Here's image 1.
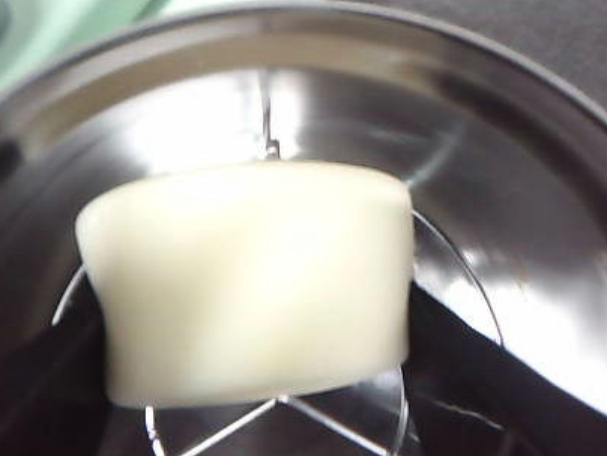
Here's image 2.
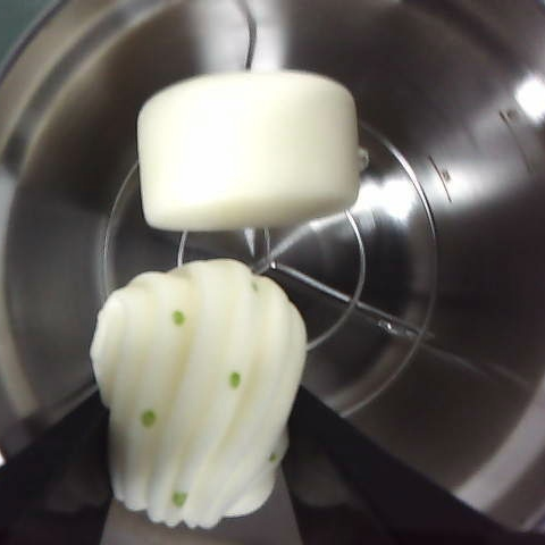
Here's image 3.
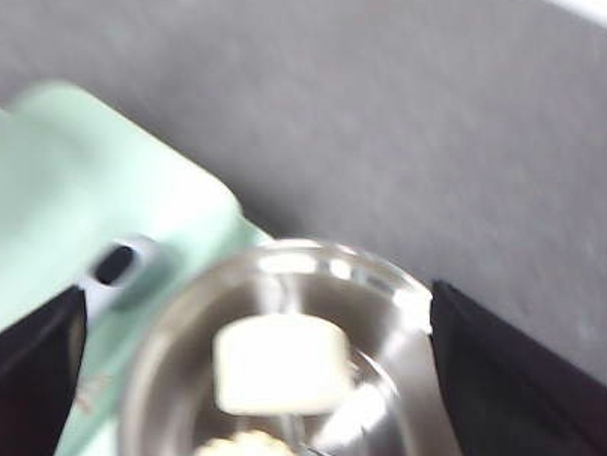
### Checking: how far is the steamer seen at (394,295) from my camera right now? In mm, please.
It's roughly 297 mm from the lens.

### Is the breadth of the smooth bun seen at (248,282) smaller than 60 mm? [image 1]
yes

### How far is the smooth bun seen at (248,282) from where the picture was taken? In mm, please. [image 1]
The camera is 101 mm from the smooth bun seen at (248,282).

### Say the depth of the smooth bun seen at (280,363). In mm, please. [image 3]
Approximately 299 mm.

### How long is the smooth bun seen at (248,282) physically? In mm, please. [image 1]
I'd guess 51 mm.

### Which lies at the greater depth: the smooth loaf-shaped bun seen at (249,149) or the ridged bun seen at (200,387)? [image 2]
That would be the smooth loaf-shaped bun.

